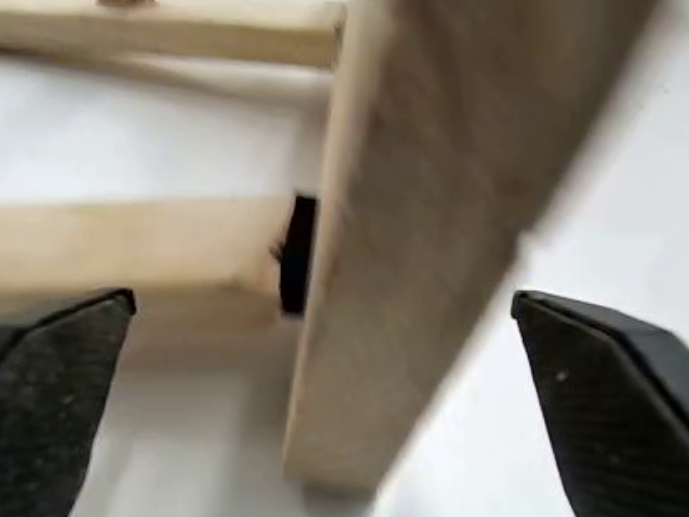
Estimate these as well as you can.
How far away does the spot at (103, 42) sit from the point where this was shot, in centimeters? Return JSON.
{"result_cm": 24}
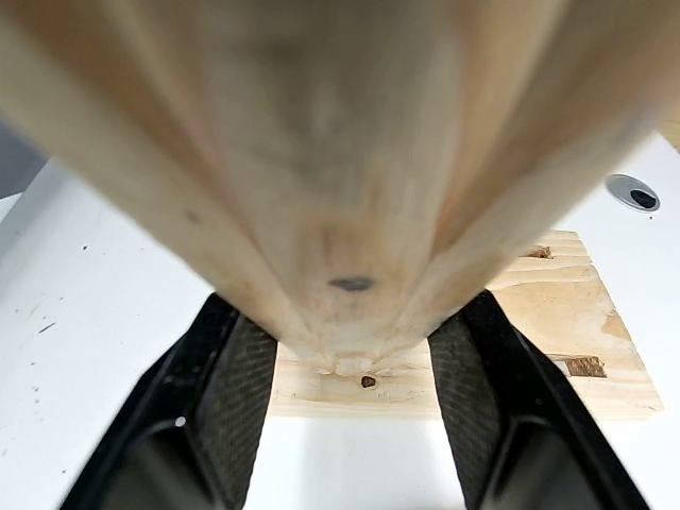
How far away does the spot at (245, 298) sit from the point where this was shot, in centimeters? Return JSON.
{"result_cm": 6}
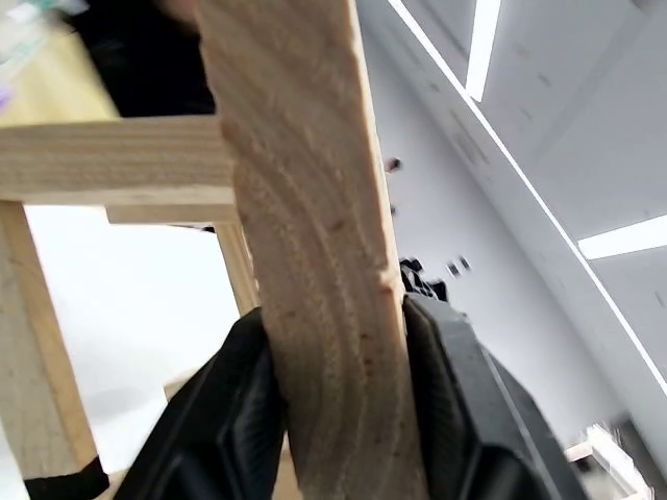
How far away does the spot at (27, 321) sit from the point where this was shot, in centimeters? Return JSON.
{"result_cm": 11}
